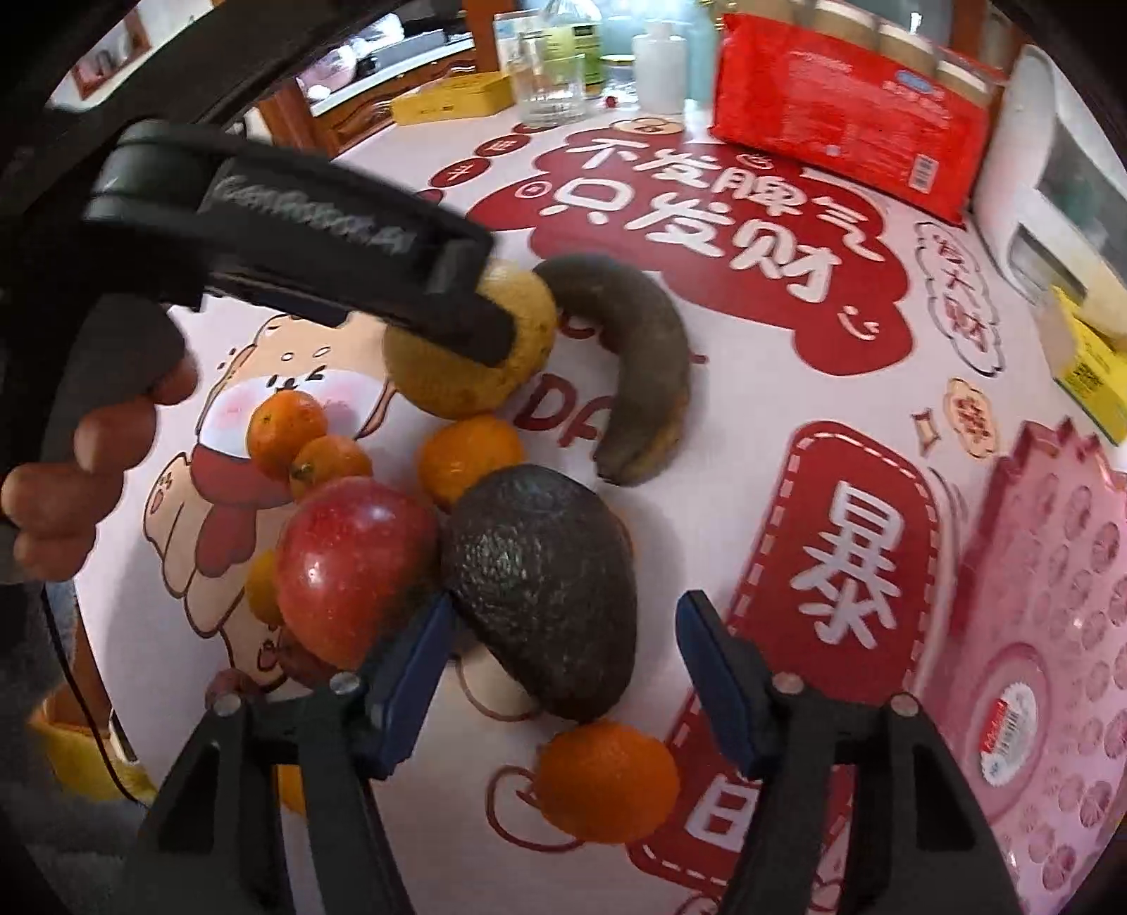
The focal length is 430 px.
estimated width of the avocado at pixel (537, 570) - 5.0 cm
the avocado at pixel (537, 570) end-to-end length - 7.2 cm
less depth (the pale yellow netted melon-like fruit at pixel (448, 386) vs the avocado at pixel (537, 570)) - The avocado
